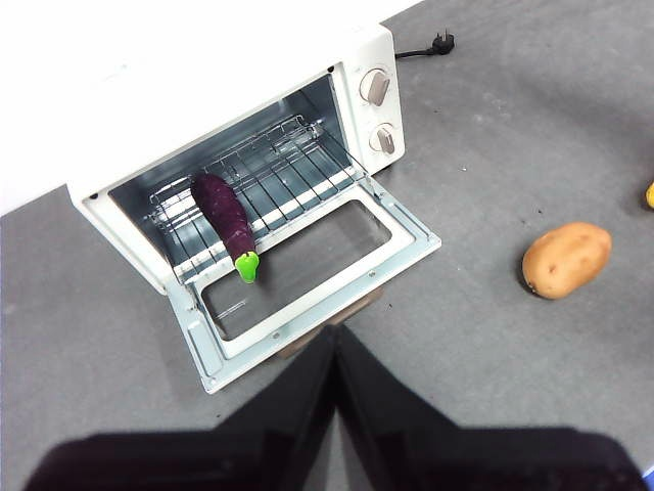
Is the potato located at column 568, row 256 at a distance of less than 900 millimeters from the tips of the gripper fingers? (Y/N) Y
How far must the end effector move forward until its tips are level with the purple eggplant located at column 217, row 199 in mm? 406 millimeters
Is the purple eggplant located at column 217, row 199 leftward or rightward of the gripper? left
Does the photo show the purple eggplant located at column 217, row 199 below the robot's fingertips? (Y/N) N
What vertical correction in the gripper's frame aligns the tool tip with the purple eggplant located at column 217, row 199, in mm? down by 64 millimeters
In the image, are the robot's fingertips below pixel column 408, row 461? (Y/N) N
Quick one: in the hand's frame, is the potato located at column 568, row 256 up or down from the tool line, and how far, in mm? down by 97 millimeters
